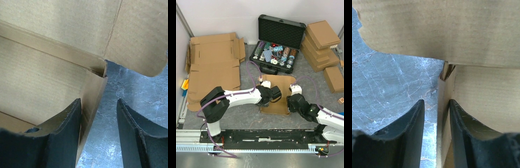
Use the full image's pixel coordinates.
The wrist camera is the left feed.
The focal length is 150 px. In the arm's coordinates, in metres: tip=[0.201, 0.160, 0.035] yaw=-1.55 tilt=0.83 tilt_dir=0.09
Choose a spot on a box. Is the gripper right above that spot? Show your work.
Box: at (22, 77)
Spot straight below the gripper: (100, 97)
Error right in the image ≈ -0.094 m
Error up in the image ≈ 0.024 m
Image right, in the arm's axes = (cos(yaw), sin(yaw)) = (cos(-1.55), sin(-1.55)) = (0.021, -1.000)
Image up, in the arm's axes = (-sin(yaw), cos(yaw)) = (1.000, 0.021)
Move = error right × image right + error up × image up = -0.094 × (0.021, -1.000) + 0.024 × (1.000, 0.021) = (0.022, 0.095) m
Target = tip + move = (0.201, 0.160) + (0.022, 0.095) = (0.223, 0.255) m
Length of the move = √(0.022² + 0.095²) = 0.098 m
Lined up (within 0.02 m)? 0.098 ≥ 0.02, so no
